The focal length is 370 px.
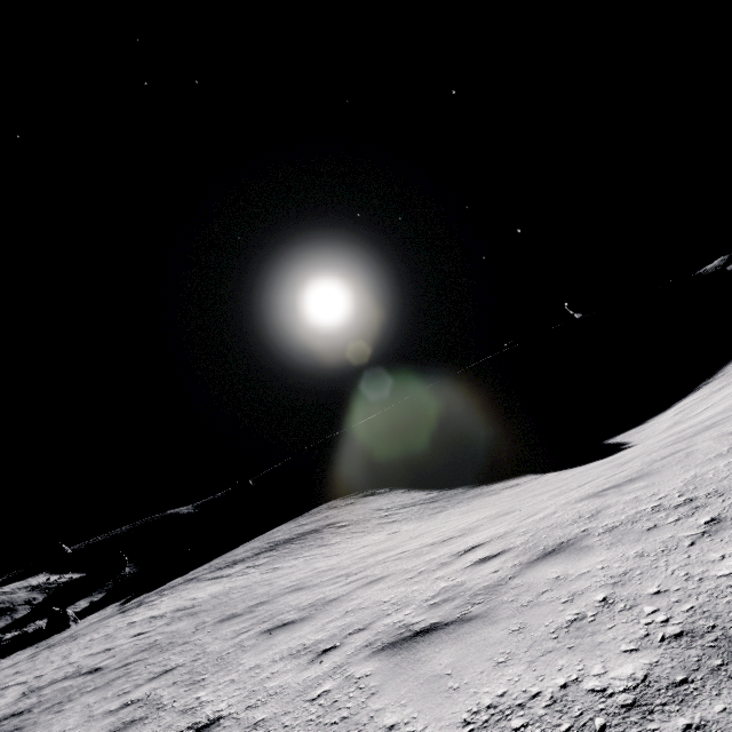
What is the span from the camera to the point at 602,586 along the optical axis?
273 centimetres

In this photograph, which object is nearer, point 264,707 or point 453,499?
point 264,707

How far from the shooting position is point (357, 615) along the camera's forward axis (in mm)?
5012

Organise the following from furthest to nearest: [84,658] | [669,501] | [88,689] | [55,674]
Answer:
[84,658]
[55,674]
[88,689]
[669,501]

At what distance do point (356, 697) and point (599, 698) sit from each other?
1821 millimetres

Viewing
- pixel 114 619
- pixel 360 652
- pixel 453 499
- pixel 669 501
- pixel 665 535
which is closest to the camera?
pixel 665 535

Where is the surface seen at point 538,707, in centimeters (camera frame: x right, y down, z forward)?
(86, 171, 184)

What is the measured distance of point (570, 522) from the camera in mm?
4895

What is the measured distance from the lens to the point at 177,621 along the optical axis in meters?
12.4

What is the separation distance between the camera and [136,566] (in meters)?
59.3

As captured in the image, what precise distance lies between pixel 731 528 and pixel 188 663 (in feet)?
26.3

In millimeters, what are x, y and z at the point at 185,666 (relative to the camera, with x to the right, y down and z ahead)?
(-3128, 5213, 6355)

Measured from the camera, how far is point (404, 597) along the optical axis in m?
4.87

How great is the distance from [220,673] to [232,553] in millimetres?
32567

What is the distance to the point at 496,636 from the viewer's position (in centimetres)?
269

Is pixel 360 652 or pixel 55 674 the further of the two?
pixel 55 674

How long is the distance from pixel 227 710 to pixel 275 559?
2000 centimetres

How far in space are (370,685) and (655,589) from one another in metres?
2.16

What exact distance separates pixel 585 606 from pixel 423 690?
124 centimetres

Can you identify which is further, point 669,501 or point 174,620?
point 174,620

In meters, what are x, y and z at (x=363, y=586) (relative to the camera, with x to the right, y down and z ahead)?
(-0.05, 4.18, 6.95)

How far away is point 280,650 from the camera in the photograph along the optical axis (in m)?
5.02

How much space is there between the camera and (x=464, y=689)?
2.25 meters
